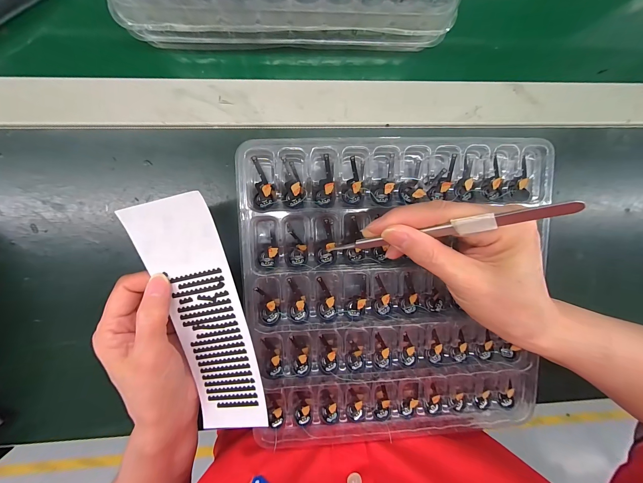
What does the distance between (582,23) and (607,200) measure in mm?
528

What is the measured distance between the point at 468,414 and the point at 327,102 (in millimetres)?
319

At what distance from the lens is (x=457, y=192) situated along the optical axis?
23.3cm

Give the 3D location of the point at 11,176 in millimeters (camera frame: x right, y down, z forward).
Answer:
(-275, -58, 240)

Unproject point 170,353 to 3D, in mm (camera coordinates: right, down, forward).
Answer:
(-112, 83, 201)

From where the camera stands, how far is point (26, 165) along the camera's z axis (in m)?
0.240

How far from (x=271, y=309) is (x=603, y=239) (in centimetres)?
35.2

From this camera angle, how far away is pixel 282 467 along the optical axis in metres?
0.228

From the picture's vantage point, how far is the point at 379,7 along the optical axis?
0.665ft

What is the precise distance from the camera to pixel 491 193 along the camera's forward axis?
0.772 ft

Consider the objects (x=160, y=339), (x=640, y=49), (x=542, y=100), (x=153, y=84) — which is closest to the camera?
(x=160, y=339)

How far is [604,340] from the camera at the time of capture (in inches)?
7.26

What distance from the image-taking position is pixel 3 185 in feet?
0.787

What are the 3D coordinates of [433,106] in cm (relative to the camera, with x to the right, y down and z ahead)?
(10.7, -12.9, 25.9)

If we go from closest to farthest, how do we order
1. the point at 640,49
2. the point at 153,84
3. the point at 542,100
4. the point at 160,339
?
the point at 160,339, the point at 153,84, the point at 542,100, the point at 640,49

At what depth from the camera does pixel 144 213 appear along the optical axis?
0.190 m

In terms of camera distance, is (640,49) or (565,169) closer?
(565,169)

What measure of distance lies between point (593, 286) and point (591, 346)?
17.0cm

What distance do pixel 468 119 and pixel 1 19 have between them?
0.418m

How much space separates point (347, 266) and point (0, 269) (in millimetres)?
320

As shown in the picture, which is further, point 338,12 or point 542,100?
point 542,100

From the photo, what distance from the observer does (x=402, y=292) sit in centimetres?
23.9
